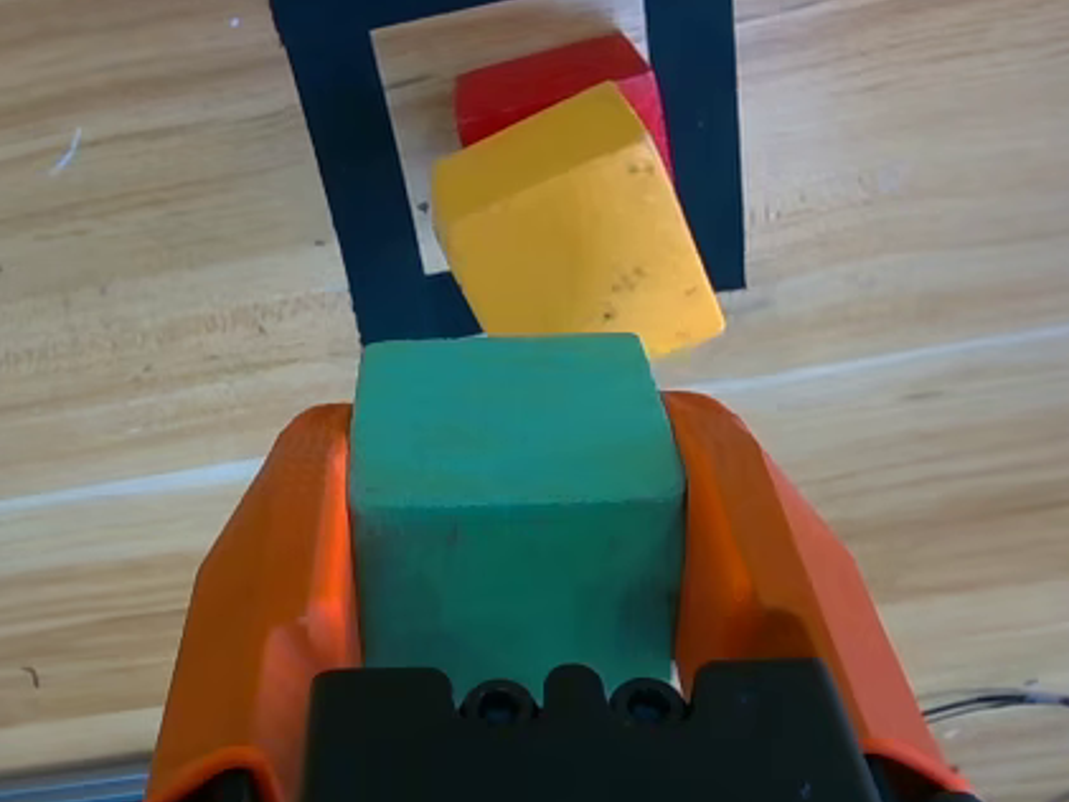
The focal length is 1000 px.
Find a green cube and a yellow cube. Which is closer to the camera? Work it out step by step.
Green cube: pixel (516, 498), depth ~ 12.0 cm
Yellow cube: pixel (575, 252), depth ~ 17.0 cm
Comparison: 12.0 < 17.0
Closer to the camera: green cube
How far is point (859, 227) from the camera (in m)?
0.251
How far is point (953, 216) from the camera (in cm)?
25.0
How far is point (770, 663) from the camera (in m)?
0.083
